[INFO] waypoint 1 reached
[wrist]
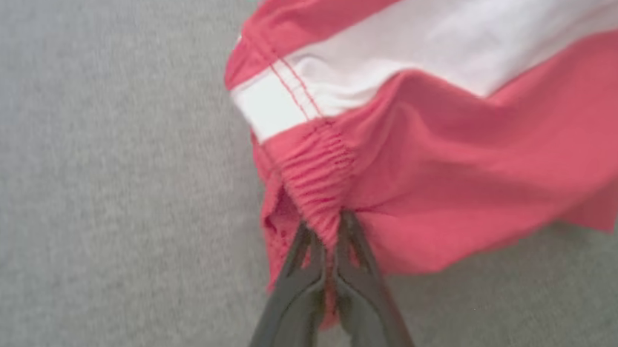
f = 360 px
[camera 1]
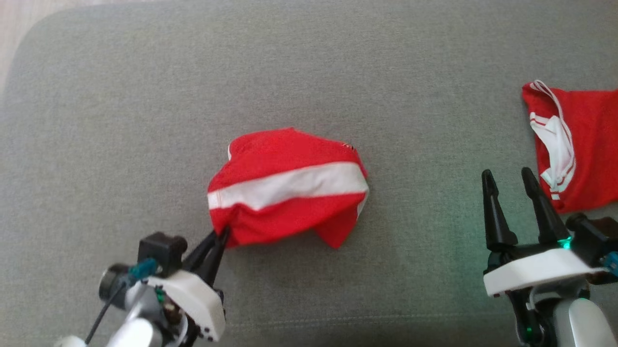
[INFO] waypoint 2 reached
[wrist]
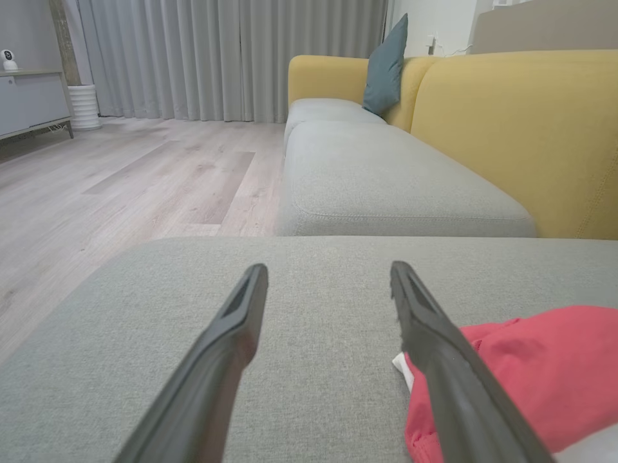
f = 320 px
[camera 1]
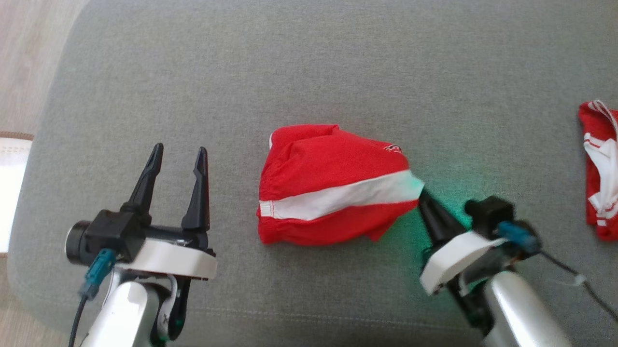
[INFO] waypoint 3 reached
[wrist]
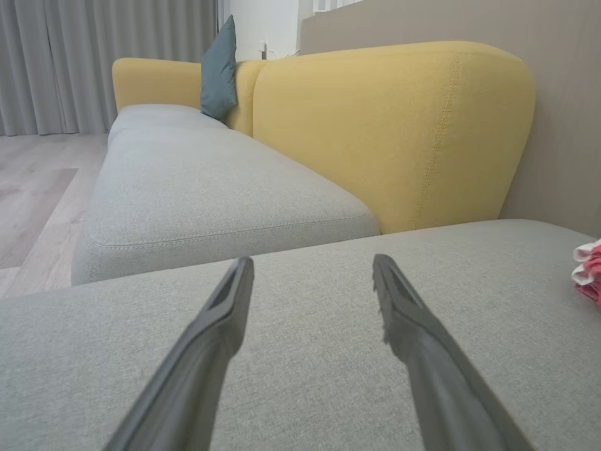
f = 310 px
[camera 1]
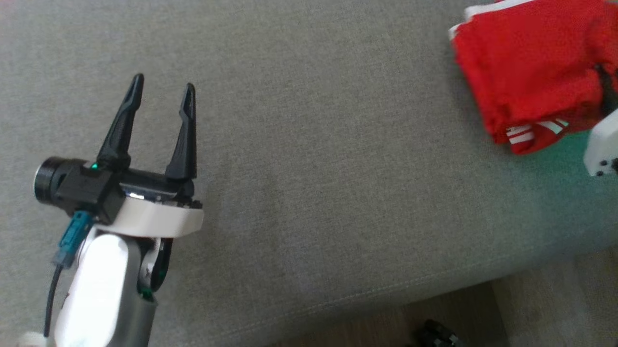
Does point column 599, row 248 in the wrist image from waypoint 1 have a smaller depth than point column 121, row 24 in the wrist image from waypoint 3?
Yes.
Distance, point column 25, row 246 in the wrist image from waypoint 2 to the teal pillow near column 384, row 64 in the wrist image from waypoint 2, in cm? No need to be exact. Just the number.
185
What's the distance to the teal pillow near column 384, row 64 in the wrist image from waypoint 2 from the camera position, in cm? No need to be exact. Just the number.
177
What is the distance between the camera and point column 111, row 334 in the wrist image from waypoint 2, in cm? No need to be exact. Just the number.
29
